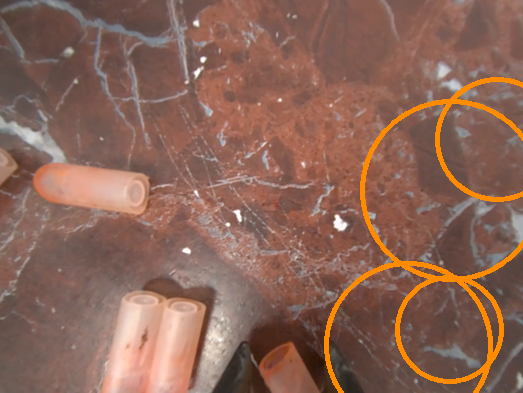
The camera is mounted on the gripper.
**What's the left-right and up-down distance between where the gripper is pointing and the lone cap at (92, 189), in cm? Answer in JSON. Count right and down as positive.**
{"right_cm": -7.0, "down_cm": -5.5}

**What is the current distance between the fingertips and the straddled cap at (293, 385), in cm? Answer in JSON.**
{"answer_cm": 1.4}

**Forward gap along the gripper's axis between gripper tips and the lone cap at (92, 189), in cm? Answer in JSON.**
{"answer_cm": 2.3}

